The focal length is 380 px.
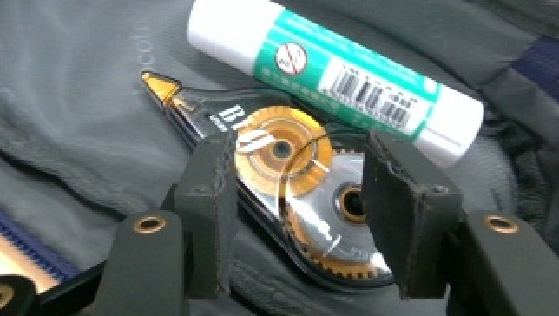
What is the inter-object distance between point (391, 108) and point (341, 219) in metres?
0.039

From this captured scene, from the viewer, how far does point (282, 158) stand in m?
0.111

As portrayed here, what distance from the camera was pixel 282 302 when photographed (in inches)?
4.24

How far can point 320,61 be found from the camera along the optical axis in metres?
0.115

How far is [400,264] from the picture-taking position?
7.6cm

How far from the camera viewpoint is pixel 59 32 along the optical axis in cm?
12.9

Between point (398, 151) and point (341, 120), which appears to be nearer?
point (398, 151)

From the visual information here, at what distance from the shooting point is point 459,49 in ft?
0.417

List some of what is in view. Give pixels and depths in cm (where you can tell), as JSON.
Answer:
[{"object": "clear correction tape dispenser", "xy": [285, 153]}, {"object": "white-and-green glue stick", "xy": [337, 75], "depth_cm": 11.5}]

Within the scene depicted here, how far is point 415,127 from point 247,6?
6.5 centimetres

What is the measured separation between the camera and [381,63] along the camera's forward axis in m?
0.116

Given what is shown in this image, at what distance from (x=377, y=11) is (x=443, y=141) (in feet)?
0.168

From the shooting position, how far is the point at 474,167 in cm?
13.7

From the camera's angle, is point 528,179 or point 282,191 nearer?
point 282,191

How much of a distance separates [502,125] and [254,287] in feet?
0.347

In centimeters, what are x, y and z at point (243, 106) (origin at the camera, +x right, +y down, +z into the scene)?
(-1.1, -1.7, 12.1)

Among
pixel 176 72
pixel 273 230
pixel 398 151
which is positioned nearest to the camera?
pixel 398 151

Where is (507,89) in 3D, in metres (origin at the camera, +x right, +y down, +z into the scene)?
(0.078, -0.024, 0.130)
